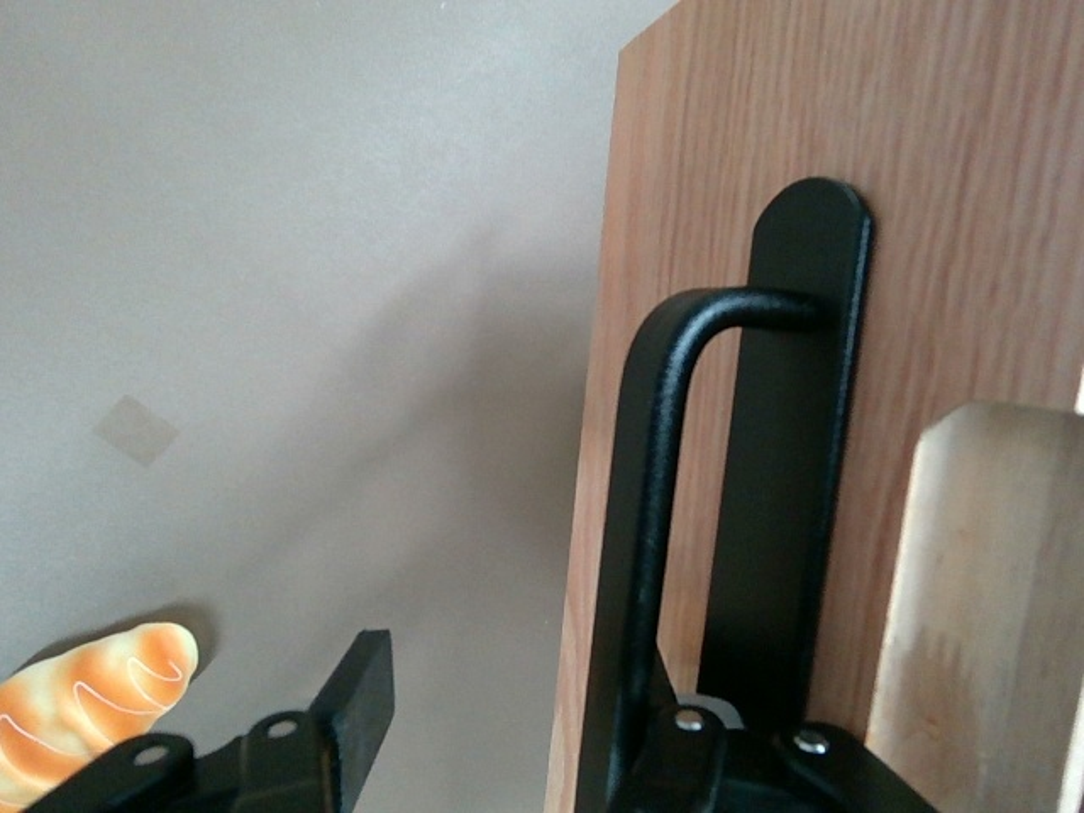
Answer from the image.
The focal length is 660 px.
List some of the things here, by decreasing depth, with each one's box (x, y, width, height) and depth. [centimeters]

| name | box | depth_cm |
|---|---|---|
| toy bread | [0, 623, 198, 190] | 31.2 |
| black metal handle | [576, 180, 295, 633] | 11.4 |
| brown wooden board | [867, 403, 217, 410] | 9.8 |
| brown wooden board | [547, 0, 537, 811] | 9.6 |

